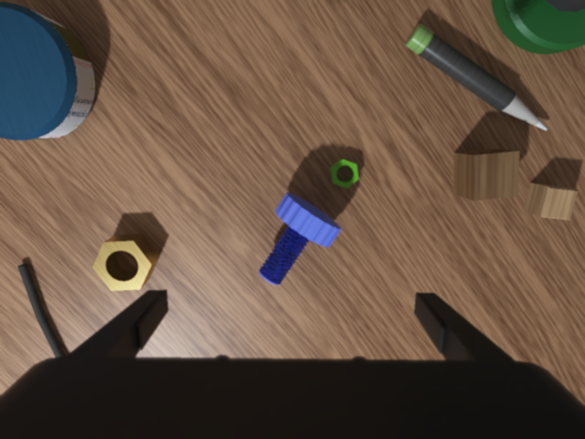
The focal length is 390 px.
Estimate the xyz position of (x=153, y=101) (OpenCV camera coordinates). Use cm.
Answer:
(-10.3, -8.7, 28.9)

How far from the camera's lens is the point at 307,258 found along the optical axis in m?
0.32

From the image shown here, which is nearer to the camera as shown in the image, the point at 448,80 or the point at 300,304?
the point at 448,80

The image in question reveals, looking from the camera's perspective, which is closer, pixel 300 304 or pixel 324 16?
pixel 324 16

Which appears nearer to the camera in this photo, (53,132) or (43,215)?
(53,132)

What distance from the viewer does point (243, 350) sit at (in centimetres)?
33.5

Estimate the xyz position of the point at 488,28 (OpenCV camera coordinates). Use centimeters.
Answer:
(14.1, -13.8, 28.3)

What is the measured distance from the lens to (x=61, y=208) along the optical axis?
30.5 centimetres

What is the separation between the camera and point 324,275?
322 millimetres

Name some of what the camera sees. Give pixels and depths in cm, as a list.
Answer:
- can (41, 77): 25.1 cm
- cube (486, 174): 27.3 cm
- marker (469, 74): 27.4 cm
- bolt (292, 240): 28.1 cm
- nut (353, 173): 29.5 cm

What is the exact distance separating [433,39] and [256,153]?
0.15 metres

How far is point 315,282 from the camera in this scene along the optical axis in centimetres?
32.3

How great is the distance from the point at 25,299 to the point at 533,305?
42.3cm

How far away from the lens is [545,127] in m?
0.29

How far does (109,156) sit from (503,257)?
1.059 ft

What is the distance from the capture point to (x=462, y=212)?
31.2 cm

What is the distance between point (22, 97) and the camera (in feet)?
0.83

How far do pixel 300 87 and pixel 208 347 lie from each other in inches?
8.87
